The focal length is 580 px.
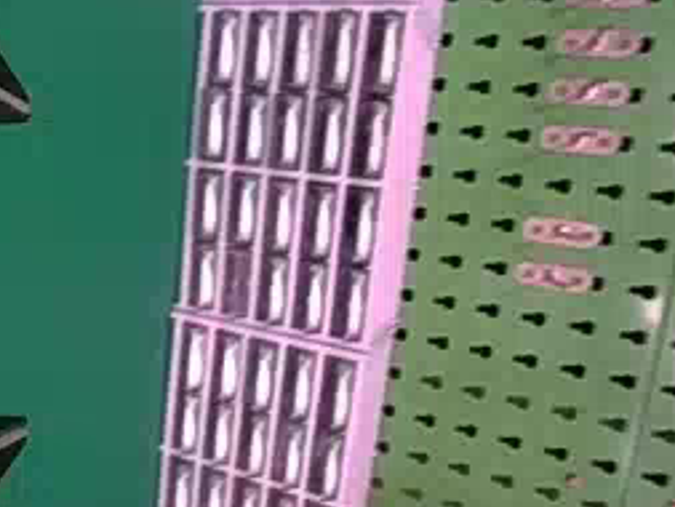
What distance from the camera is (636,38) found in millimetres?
623

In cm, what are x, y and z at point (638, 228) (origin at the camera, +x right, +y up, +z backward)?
(31.3, 2.6, -63.5)

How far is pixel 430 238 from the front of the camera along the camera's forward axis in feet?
2.292

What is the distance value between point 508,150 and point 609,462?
366mm

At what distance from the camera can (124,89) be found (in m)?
0.502

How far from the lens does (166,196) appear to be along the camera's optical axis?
1.927 feet

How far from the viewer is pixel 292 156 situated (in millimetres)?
576

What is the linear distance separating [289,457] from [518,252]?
0.342m

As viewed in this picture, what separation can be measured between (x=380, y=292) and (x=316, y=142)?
166mm

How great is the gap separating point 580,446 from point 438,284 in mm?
239

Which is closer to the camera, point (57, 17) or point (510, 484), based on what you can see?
point (57, 17)

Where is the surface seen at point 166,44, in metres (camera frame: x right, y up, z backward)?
(-0.166, 0.203, -0.550)

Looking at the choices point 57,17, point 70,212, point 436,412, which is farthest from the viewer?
point 436,412

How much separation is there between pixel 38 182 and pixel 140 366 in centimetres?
23.9

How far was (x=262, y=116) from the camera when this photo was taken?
0.583m

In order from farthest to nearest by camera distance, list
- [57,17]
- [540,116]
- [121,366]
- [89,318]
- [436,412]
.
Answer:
[436,412]
[540,116]
[121,366]
[89,318]
[57,17]

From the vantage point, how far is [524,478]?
0.687 metres

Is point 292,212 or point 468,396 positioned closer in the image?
point 292,212

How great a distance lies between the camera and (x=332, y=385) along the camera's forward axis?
0.599 metres

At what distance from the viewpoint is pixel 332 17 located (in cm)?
55.8

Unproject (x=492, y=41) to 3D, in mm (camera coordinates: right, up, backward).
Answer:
(172, 239, -674)

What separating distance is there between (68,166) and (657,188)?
1.887 ft

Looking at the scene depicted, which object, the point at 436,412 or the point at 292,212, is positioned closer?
the point at 292,212
